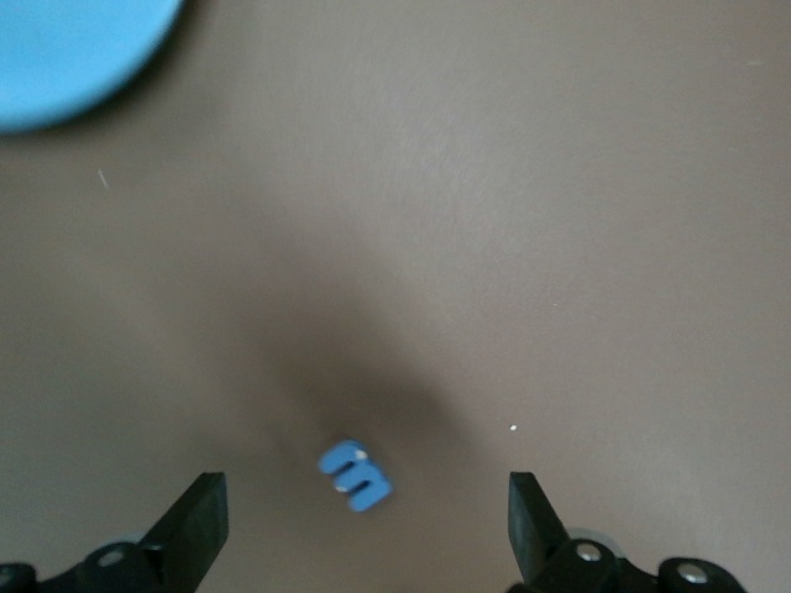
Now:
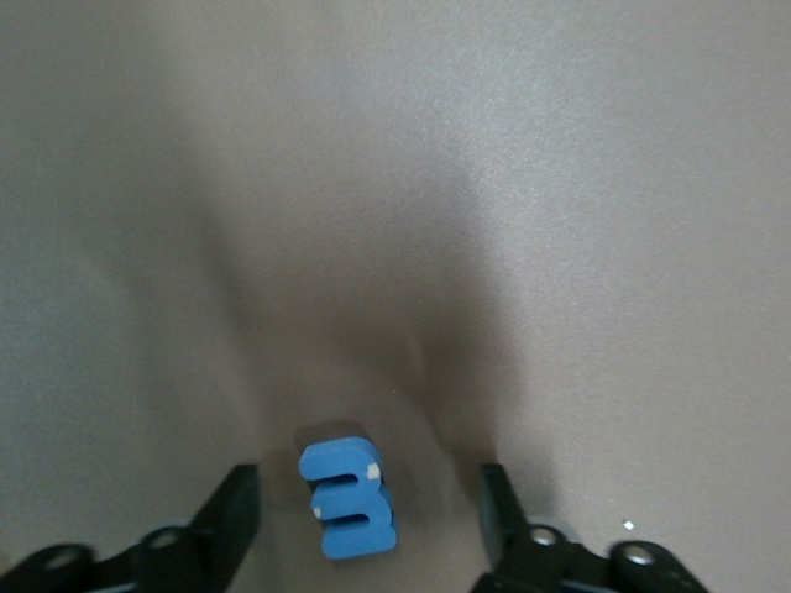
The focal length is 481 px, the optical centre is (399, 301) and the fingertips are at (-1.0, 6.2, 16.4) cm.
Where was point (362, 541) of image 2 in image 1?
[372, 495]
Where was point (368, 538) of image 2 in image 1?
[375, 491]
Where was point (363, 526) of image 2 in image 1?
[369, 487]
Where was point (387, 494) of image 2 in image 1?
[374, 463]
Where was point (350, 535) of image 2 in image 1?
[364, 494]
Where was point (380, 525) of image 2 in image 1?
[377, 482]
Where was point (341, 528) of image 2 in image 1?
[358, 492]
